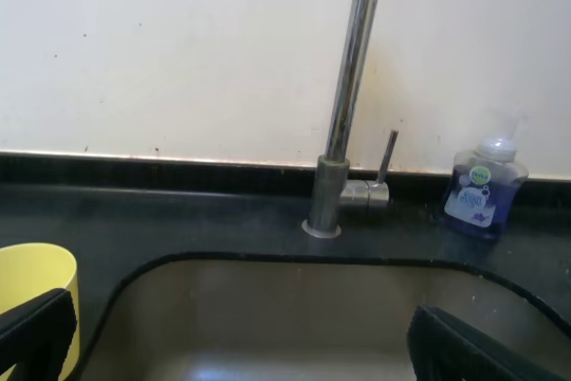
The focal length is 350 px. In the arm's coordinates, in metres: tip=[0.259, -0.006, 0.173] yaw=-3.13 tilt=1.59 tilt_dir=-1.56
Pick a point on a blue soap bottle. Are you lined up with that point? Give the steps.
Blue soap bottle: pixel (482, 191)
Spot straight below the gripper: below the picture
Offset right in the picture ~ 0.297 m
Offset up in the picture ~ 0.318 m
Picture right, in the arm's axes = (cos(yaw), sin(yaw)) = (cos(-3.13), sin(-3.13)) = (-1.000, -0.012)
Picture up, in the arm's axes = (-sin(yaw), cos(yaw)) = (0.012, -1.000)
Move = offset right * picture right + offset up * picture up = 0.297 * (-1.000, -0.012) + 0.318 * (0.012, -1.000) = (-0.293, -0.322) m
New position = tip + move = (0.259, -0.006) + (-0.293, -0.322) = (-0.034, -0.328) m
Distance to move = sqrt((-0.293)**2 + (-0.322)**2) = 0.435 m
Lined up (within 0.02 m)? 0.435 >= 0.02, so no
